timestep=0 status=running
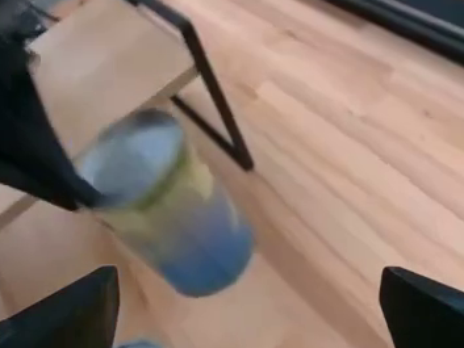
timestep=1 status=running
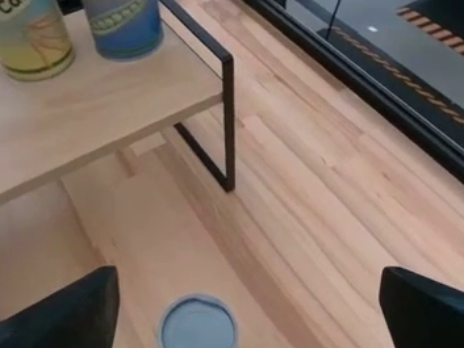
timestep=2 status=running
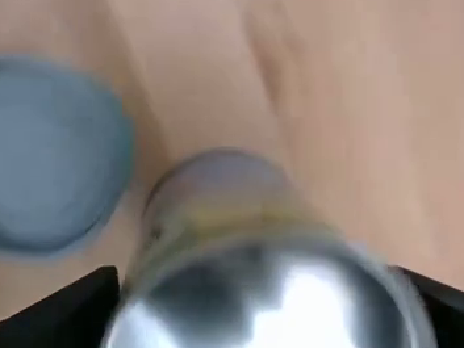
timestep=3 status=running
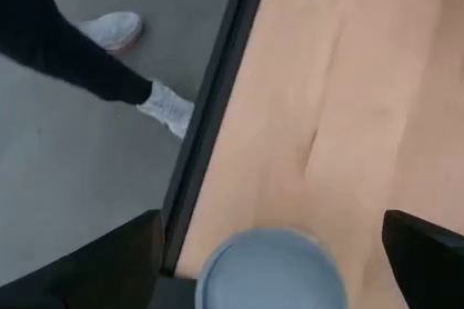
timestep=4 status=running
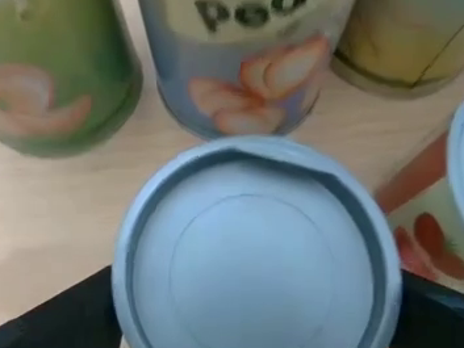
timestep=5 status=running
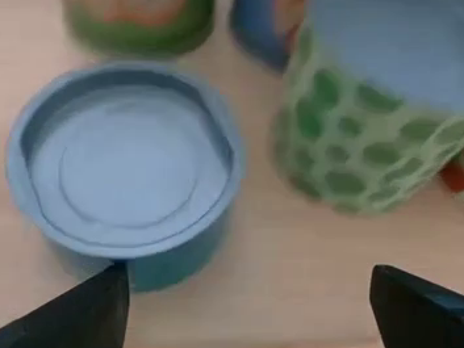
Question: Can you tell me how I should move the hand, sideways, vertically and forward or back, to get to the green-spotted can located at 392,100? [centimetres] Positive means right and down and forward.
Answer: (+3.3, -4.4, +1.3)

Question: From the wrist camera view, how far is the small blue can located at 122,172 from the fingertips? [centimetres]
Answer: 4.5

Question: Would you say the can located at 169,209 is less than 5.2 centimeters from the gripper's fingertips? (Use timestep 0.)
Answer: no

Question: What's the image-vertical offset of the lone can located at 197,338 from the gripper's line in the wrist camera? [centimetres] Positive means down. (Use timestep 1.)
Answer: +16.2

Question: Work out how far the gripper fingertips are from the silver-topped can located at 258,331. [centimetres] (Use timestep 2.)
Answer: 3.0

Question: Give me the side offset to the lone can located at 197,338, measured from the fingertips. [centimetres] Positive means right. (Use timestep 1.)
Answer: -2.5

